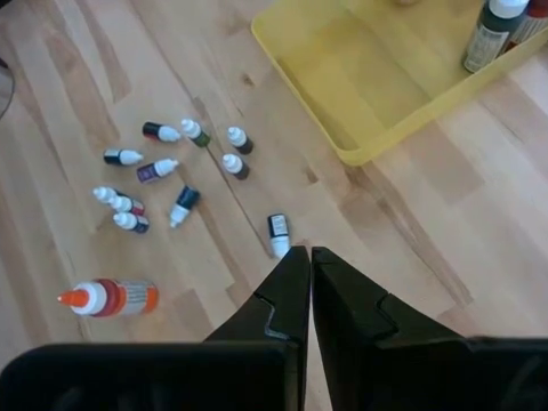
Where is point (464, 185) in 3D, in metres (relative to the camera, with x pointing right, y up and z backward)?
(0.186, 0.020, -0.358)

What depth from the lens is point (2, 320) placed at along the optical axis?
44.8cm

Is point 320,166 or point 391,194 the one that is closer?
point 391,194

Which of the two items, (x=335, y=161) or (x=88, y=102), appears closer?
(x=335, y=161)

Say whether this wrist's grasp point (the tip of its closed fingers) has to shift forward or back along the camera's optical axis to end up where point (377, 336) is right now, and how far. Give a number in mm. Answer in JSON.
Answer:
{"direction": "back", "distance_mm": 48}

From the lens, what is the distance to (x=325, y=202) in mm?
387

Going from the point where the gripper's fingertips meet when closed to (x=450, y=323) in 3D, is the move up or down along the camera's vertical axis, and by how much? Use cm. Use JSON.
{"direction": "down", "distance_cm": 8.9}

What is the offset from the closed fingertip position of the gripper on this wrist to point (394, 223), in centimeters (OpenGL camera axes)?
(10.7, 0.1, -25.7)

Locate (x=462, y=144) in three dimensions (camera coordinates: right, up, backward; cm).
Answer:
(19.0, 6.1, -36.8)

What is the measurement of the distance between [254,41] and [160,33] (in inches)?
5.34

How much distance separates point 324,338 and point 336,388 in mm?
12

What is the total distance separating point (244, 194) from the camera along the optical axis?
1.347 feet

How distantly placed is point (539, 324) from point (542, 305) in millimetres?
17

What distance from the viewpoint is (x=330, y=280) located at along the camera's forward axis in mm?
85

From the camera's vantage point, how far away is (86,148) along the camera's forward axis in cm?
47.8

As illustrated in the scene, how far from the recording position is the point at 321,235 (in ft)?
1.248

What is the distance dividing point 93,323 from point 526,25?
0.532 m

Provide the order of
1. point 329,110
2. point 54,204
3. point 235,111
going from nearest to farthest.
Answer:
point 329,110, point 235,111, point 54,204

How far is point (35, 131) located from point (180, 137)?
22.0cm

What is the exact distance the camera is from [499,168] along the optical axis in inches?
13.95

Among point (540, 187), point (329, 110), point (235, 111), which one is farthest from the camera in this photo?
point (235, 111)

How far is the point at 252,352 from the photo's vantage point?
3.6 centimetres

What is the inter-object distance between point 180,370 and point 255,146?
0.394m

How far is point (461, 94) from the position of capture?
357mm

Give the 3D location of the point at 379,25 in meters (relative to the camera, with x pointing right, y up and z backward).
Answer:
(0.121, 0.205, -0.419)

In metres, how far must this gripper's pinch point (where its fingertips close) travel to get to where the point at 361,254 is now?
0.270

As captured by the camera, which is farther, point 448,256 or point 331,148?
point 331,148
